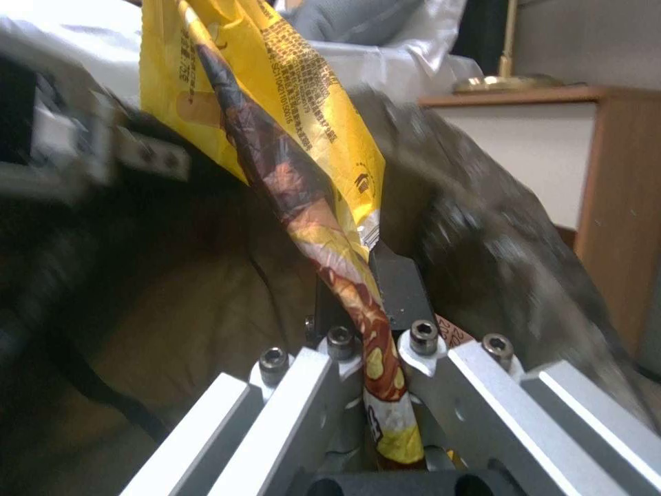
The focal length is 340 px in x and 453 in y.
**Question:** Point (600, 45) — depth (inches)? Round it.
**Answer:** 26 inches.

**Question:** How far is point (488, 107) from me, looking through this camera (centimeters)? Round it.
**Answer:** 55 centimeters.

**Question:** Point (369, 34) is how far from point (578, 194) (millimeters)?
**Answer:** 476 millimeters.

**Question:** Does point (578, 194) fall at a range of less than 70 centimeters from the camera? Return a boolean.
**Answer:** True

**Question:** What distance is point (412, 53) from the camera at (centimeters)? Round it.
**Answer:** 68 centimeters.

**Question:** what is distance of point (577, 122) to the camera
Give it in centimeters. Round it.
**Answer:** 44 centimeters.

